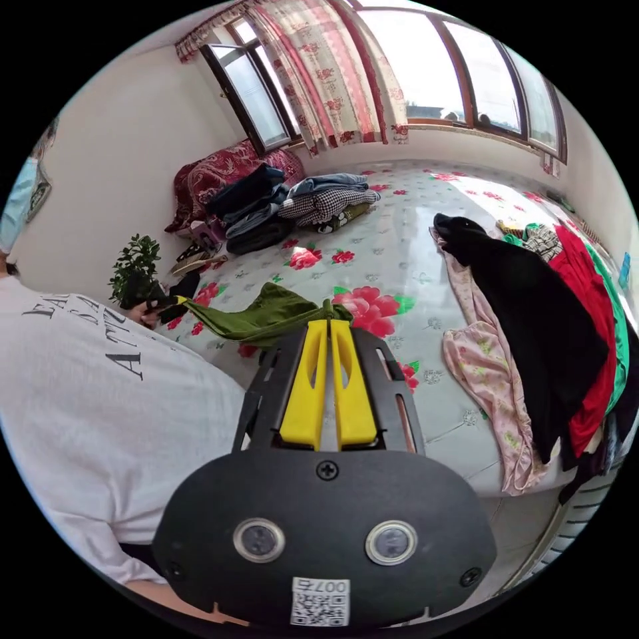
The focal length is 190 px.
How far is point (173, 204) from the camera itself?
1019 mm

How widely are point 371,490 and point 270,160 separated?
6.363 feet

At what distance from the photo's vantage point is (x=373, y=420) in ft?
0.208

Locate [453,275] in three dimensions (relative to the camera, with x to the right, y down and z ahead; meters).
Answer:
(0.377, -0.146, 0.445)

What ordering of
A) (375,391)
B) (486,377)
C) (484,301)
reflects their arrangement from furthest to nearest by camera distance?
1. (484,301)
2. (486,377)
3. (375,391)

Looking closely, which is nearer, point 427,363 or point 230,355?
point 427,363

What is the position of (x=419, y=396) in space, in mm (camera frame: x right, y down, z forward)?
(195, 139, 330)

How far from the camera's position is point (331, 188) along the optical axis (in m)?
0.607

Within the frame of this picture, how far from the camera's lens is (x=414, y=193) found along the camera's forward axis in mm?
812

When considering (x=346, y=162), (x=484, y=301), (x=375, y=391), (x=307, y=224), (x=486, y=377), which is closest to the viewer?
(x=375, y=391)

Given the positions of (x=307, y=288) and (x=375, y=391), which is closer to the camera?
(x=375, y=391)

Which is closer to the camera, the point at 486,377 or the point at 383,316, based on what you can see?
the point at 486,377

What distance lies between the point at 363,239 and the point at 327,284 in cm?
26.3

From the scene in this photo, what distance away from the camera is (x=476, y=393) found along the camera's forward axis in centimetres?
28.4

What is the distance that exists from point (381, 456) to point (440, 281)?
546 millimetres

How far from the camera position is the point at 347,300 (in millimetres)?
519

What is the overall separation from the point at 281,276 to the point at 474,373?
662mm

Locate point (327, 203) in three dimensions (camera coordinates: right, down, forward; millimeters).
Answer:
(22, -464, 619)

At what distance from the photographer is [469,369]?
0.306 meters

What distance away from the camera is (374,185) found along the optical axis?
0.989m

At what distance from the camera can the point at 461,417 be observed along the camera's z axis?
27.7 cm

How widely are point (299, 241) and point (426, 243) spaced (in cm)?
53.2

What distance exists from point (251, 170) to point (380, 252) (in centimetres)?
133.6
